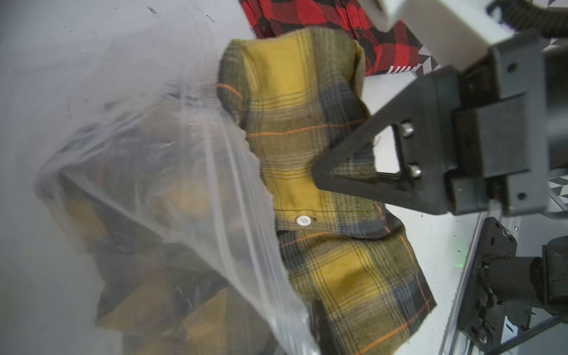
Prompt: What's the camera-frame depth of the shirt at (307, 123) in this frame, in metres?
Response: Somewhere near 0.131 metres.

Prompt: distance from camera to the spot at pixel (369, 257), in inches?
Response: Roughly 5.1 inches from the viewpoint.

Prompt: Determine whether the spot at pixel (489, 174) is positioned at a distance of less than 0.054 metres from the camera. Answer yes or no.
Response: No.

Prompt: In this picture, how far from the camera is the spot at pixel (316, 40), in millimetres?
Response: About 123 millimetres from the camera.

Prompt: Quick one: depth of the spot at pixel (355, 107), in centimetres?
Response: Close to 12.3 centimetres.

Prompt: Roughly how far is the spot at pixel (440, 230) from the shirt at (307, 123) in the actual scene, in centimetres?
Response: Straight line: 30.5 centimetres.

